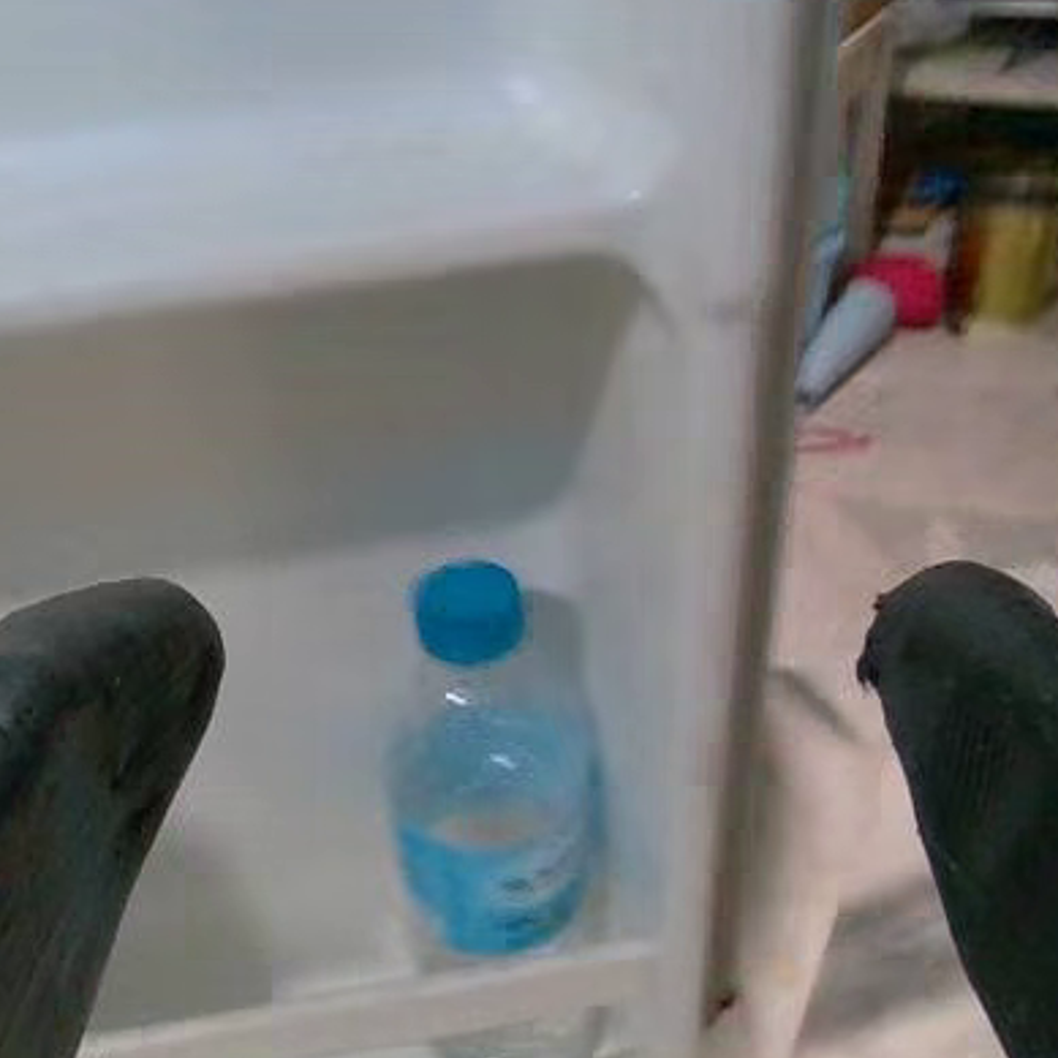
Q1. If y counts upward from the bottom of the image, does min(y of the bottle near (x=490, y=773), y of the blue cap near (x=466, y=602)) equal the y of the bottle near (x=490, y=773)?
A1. Yes

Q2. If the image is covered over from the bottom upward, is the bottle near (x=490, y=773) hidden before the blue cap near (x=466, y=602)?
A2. Yes

